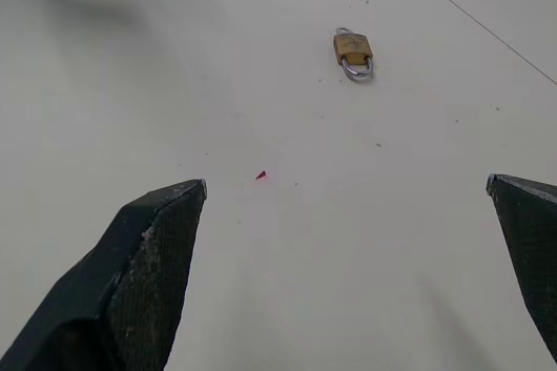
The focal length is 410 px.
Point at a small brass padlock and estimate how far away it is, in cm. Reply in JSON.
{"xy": [351, 48], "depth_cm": 28.1}
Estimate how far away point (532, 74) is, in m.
0.310
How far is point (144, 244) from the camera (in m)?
0.068
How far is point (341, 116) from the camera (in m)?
0.252
